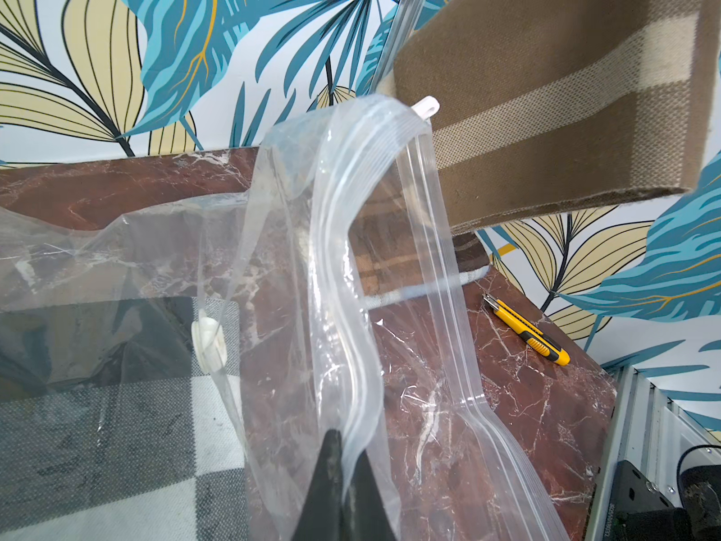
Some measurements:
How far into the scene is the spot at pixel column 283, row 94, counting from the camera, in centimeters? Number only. 58.5
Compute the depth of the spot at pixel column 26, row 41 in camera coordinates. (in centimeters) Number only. 31.1
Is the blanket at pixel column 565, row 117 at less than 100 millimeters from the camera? no
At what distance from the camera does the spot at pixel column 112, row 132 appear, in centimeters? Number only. 42.2
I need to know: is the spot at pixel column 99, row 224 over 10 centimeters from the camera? yes
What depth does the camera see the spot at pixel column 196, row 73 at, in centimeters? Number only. 45.1
